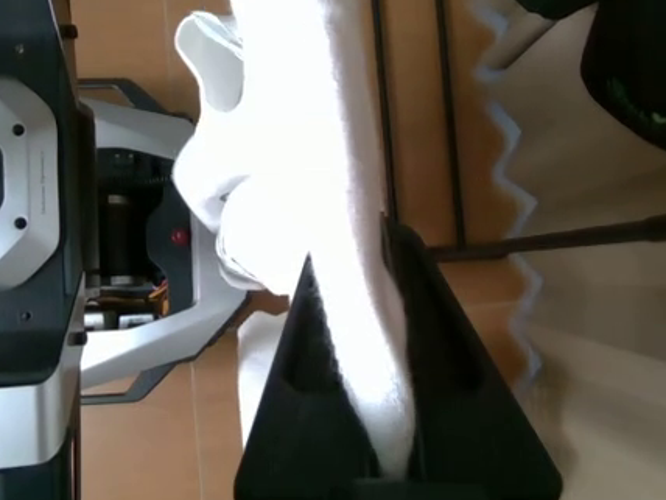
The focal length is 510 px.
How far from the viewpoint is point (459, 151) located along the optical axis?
1.20m

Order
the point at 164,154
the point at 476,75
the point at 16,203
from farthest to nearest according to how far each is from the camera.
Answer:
the point at 476,75 > the point at 164,154 > the point at 16,203

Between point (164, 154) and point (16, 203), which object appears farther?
point (164, 154)

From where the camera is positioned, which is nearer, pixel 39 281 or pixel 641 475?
pixel 39 281

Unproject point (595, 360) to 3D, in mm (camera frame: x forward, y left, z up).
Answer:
(1073, -566, -238)

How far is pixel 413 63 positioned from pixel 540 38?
0.28 metres

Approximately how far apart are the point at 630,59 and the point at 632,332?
1.793 ft

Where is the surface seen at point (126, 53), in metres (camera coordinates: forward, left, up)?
(1.078, 0.447, 0.426)

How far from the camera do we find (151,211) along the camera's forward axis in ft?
3.00

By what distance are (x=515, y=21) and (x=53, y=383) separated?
1.17m

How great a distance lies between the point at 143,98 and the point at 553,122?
2.748 ft

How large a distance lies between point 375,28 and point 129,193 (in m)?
0.69

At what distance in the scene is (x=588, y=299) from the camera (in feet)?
3.51

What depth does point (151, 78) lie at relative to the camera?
1087 millimetres

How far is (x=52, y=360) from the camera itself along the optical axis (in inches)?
12.17

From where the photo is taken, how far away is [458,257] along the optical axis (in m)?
1.20

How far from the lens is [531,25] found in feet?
3.45

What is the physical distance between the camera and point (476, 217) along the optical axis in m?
1.21

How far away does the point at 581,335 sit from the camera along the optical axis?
111.8 cm

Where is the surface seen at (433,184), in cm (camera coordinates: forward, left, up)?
(119.3, -23.9, 15.5)

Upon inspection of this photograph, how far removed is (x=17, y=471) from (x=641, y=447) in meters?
1.05

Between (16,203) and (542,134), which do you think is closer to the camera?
(16,203)

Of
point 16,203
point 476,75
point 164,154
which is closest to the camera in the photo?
point 16,203
